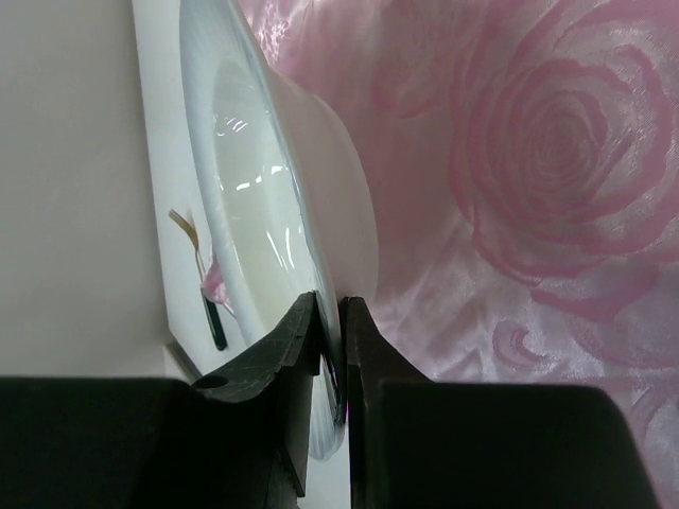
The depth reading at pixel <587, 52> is 141 mm.
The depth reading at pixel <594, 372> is 157 mm.
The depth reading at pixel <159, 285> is 750 mm.
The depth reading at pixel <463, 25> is 174 mm.
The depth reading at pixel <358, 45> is 221 mm.
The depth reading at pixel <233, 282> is 272 mm.
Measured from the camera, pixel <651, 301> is 139 mm away.
